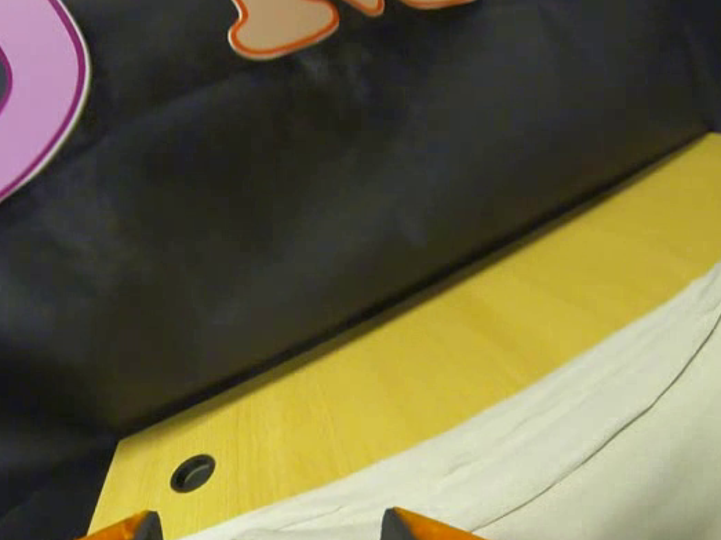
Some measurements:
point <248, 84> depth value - 33.7cm
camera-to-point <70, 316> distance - 33.4cm
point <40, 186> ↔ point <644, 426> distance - 48.1cm
